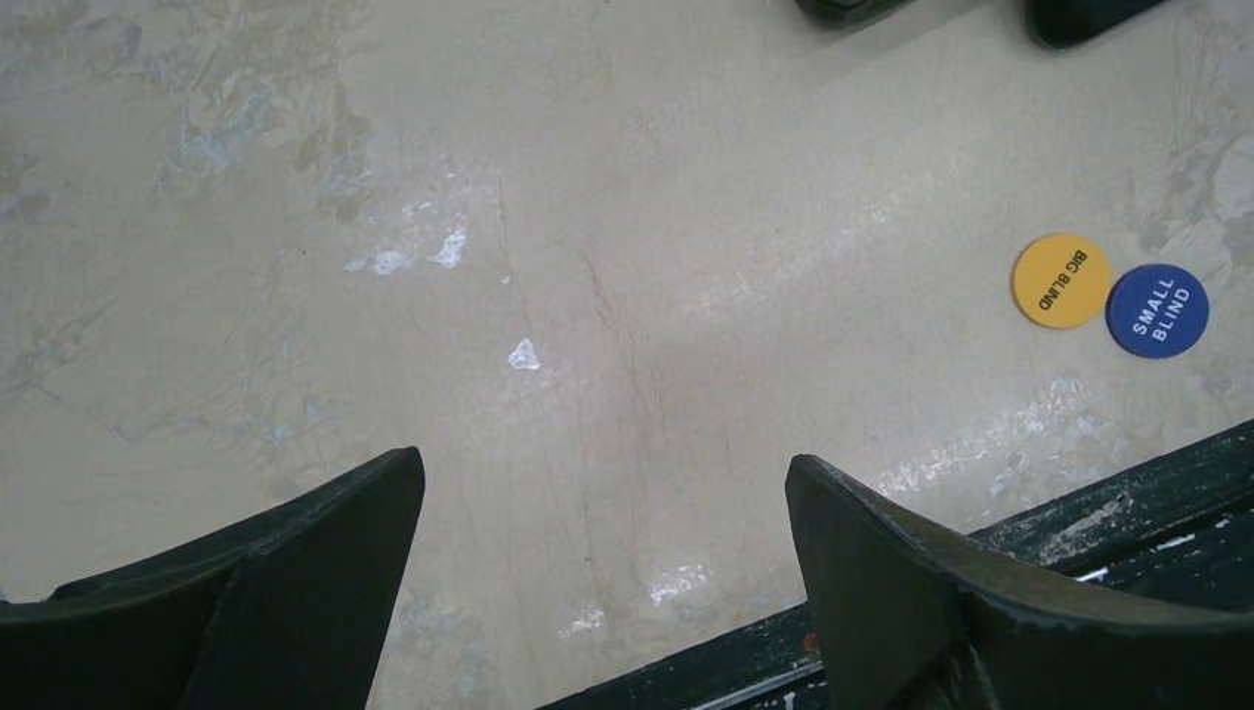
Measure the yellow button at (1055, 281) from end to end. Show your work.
Physical size ~ 4.8 cm
Edge pixels: (1013, 281), (1109, 281)
Size in pixels = 1109 - 1013 = 96 px
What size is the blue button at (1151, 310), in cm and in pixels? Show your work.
Physical size ~ 5.0 cm
Edge pixels: (1106, 310), (1208, 310)
Size in pixels = 1208 - 1106 = 102 px
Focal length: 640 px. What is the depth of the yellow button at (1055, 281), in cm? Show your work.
Distance from the camera = focal length * physical size / size in pixels = 640 * 4.8 / 96 = 32.0 cm
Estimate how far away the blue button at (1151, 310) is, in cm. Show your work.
Distance from the camera = focal length * physical size / size in pixels = 640 * 5.0 / 102 = 31.4 cm
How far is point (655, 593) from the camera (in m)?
0.344
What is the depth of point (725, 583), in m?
0.341
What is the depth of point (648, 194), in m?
0.338
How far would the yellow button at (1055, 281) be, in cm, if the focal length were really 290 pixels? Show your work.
Distance from the camera = focal length * physical size / size in pixels = 290 * 4.8 / 96 = 14.5 cm
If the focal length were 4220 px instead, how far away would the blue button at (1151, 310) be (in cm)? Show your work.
Distance from the camera = focal length * physical size / size in pixels = 4220 * 5.0 / 102 = 206.9 cm
